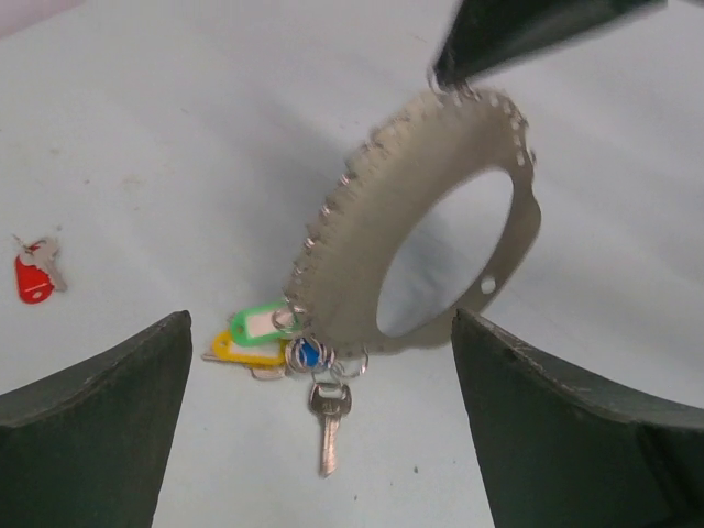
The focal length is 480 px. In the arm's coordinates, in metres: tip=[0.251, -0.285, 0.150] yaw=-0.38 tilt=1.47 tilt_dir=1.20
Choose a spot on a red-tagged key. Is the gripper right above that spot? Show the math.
Red-tagged key: at (34, 285)
Spot straight below the gripper: (331, 441)
Gap right in the picture ≈ -0.203 m
Gap up in the picture ≈ 0.101 m
Picture right, in the arm's axes = (cos(yaw), sin(yaw)) = (cos(-0.38), sin(-0.38)) = (0.929, -0.371)
Picture up, in the arm's axes = (-sin(yaw), cos(yaw)) = (0.371, 0.929)
Move = gap right · picture right + gap up · picture up = -0.203 · (0.929, -0.371) + 0.101 · (0.371, 0.929) = (-0.151, 0.169) m
Target = tip + move = (0.251, -0.285) + (-0.151, 0.169) = (0.100, -0.116) m
Length of the move = √((-0.151)² + 0.169²) = 0.227 m
Lined up (within 0.02 m)? 0.227 ≥ 0.02, so no
